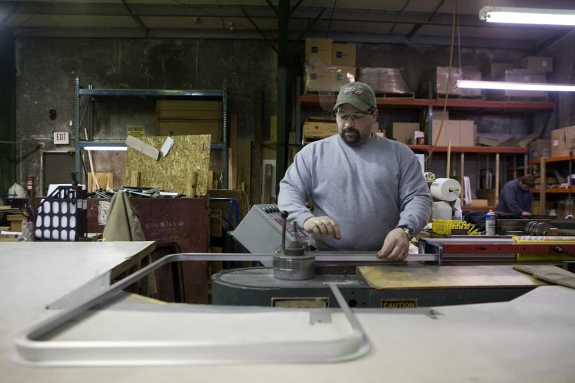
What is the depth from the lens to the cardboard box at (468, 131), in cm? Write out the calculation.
Edges: (468, 120), (468, 146)
Physical size parallel to the image plane ~ 38.6 cm
Size in the image = 146 - 120 = 26 px
Focal length ~ 360 px
Distance from the camera = focal length * physical size / size in the image = 360 * 38.6 / 26 = 534.5 cm
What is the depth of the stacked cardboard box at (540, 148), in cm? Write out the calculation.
Edges: (529, 148), (550, 148)
Physical size parallel to the image plane ~ 30.9 cm
Size in the image = 550 - 529 = 21 px
Distance from the camera = focal length * physical size / size in the image = 360 * 30.9 / 21 = 529.7 cm
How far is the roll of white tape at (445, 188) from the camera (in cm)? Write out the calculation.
Edges: (430, 189), (461, 189)
Physical size parallel to the image plane ~ 23.5 cm
Size in the image = 461 - 430 = 31 px
Distance from the camera = focal length * physical size / size in the image = 360 * 23.5 / 31 = 272.9 cm
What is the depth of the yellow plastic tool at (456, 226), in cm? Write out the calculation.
Edges: (431, 228), (477, 228)
Physical size parallel to the image plane ~ 26.9 cm
Size in the image = 477 - 431 = 46 px
Distance from the camera = focal length * physical size / size in the image = 360 * 26.9 / 46 = 210.5 cm
